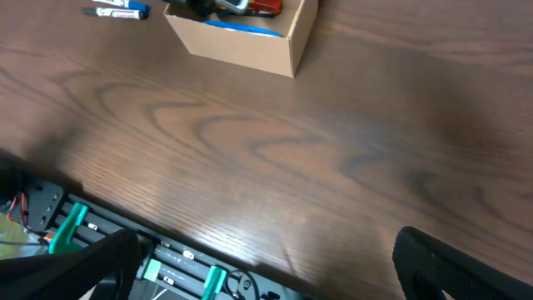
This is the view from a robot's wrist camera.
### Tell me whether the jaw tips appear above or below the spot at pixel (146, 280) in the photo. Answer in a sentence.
In the photo, the jaw tips are above the spot at pixel (146, 280).

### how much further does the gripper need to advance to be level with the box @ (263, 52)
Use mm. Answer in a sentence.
Measured along the approach axis, the fingertips are short of the box @ (263, 52) by 340 mm.

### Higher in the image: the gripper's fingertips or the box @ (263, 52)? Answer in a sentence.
In the image, the box @ (263, 52) appears higher than the gripper's fingertips.

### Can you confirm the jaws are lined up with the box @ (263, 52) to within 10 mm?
no

